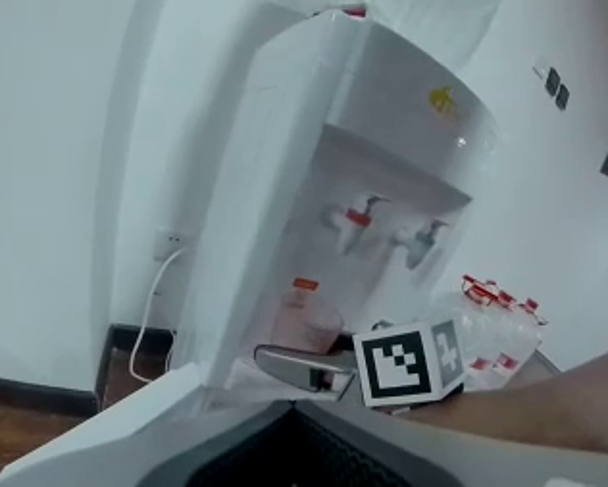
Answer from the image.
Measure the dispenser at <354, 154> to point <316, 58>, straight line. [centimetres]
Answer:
9.4cm.
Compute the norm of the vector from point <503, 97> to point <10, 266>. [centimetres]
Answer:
138.8cm.
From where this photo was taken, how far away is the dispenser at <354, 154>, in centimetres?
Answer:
27.7cm.
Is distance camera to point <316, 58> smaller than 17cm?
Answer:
Nope.
